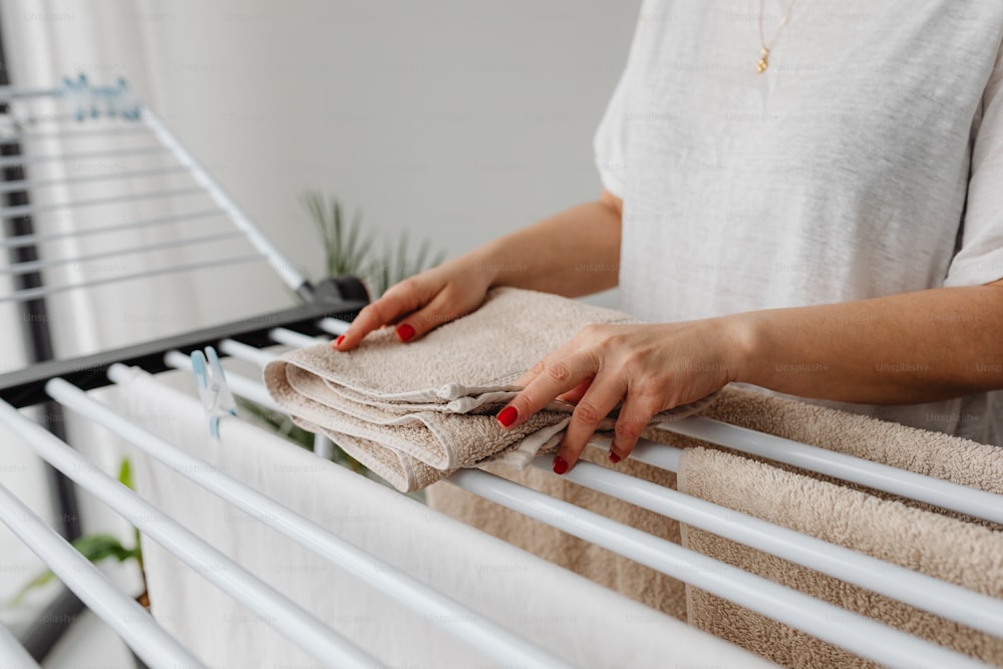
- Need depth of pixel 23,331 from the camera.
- 185.9 centimetres
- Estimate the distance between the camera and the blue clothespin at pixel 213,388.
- 97.4 centimetres
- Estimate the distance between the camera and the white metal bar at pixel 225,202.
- 136.8 centimetres
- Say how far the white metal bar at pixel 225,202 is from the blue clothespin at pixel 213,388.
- 44.0 centimetres
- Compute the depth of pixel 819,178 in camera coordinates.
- 104.4 centimetres
